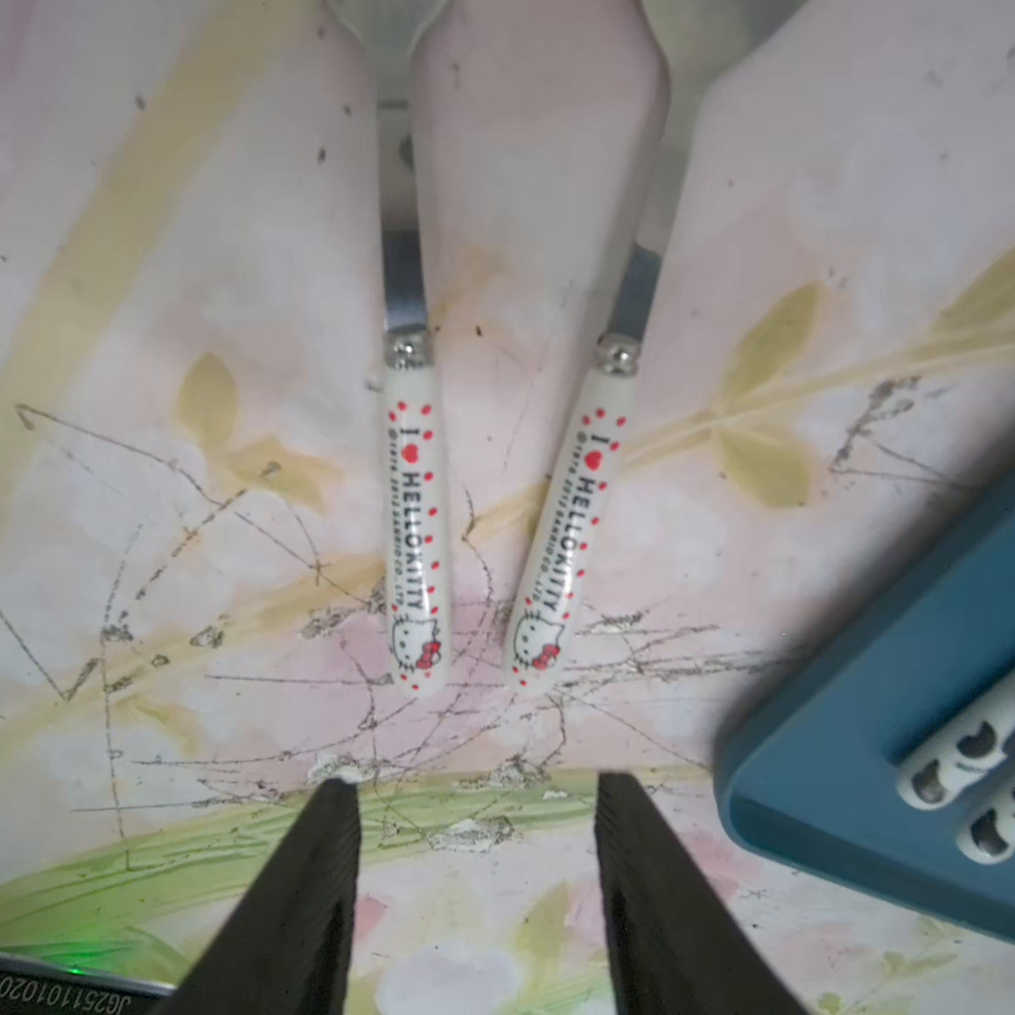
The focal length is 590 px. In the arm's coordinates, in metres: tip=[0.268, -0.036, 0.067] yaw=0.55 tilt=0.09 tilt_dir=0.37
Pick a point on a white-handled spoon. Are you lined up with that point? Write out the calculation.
White-handled spoon: pixel (416, 510)
Going straight down, the gripper lands at: (460, 587)
Offset right in the image ≈ -0.009 m
Offset up in the image ≈ 0.028 m
Image right, in the arm's axes = (cos(yaw), sin(yaw)) = (cos(0.55), sin(0.55)) = (0.853, 0.523)
Image up, in the arm's axes = (-sin(yaw), cos(yaw)) = (-0.523, 0.853)
Move = offset right × image right + offset up × image up = -0.009 × (0.853, 0.523) + 0.028 × (-0.523, 0.853) = (-0.022, 0.019) m
New position = tip + move = (0.268, -0.036) + (-0.022, 0.019) = (0.246, -0.017) m
Length of the move = √((-0.022)² + 0.019²) = 0.029 m
Lined up (within 0.02 m)? 0.029 ≥ 0.02, so no
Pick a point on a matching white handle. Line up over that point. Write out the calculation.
Matching white handle: pixel (565, 528)
Going straight down, the gripper lands at: (460, 587)
Offset right in the image ≈ 0.022 m
Offset up in the image ≈ 0.023 m
Image right, in the arm's axes = (cos(yaw), sin(yaw)) = (cos(0.55), sin(0.55)) = (0.853, 0.523)
Image up, in the arm's axes = (-sin(yaw), cos(yaw)) = (-0.523, 0.853)
Move = offset right × image right + offset up × image up = 0.022 × (0.853, 0.523) + 0.023 × (-0.523, 0.853) = (0.007, 0.031) m
New position = tip + move = (0.268, -0.036) + (0.007, 0.031) = (0.275, -0.005) m
Length of the move = √(0.007² + 0.031²) = 0.032 m
Lined up to begin with (within 0.02 m)? 0.032 ≥ 0.02, so no
